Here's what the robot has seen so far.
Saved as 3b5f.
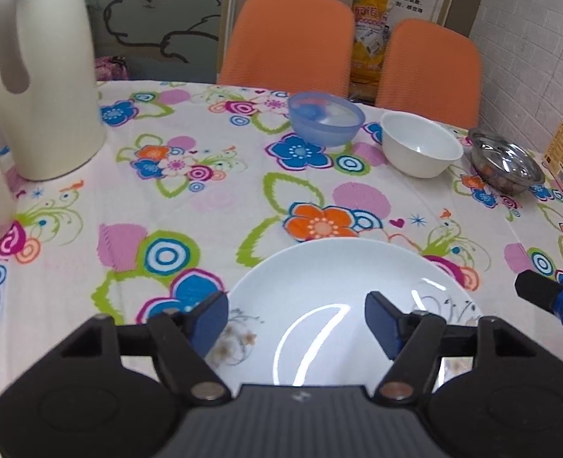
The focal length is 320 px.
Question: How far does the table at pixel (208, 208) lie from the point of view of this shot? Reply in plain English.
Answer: Seen from the camera, the table at pixel (208, 208) lies at a depth of 11.5 inches.

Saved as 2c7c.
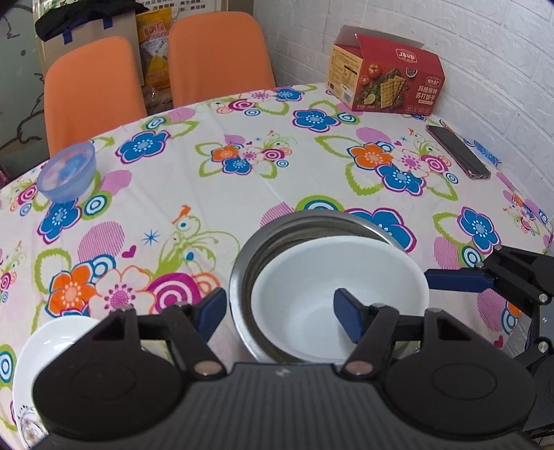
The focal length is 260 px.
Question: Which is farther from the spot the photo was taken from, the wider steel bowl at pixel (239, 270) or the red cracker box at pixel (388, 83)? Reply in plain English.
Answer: Of the wider steel bowl at pixel (239, 270) and the red cracker box at pixel (388, 83), the more distant from the viewpoint is the red cracker box.

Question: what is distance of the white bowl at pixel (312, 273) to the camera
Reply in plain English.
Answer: From where the picture was taken, the white bowl at pixel (312, 273) is about 5.9 inches away.

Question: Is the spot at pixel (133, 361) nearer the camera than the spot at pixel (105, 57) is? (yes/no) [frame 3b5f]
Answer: Yes

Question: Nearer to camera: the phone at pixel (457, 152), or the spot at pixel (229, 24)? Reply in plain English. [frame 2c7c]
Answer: Comparing the phone at pixel (457, 152) with the spot at pixel (229, 24), the nearer to the camera is the phone at pixel (457, 152).

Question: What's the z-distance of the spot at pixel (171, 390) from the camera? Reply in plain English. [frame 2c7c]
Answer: From the lens, the spot at pixel (171, 390) is about 1.9 inches away.

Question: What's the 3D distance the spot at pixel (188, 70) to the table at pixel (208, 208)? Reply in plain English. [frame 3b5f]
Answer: distance from the spot at pixel (188, 70) to the table at pixel (208, 208) is roughly 53.6 inches

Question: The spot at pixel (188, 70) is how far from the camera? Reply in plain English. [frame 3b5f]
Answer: The spot at pixel (188, 70) is at a depth of 53.9 inches.

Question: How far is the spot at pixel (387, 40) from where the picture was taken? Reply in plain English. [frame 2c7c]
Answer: The z-distance from the camera to the spot at pixel (387, 40) is 14.3 inches.

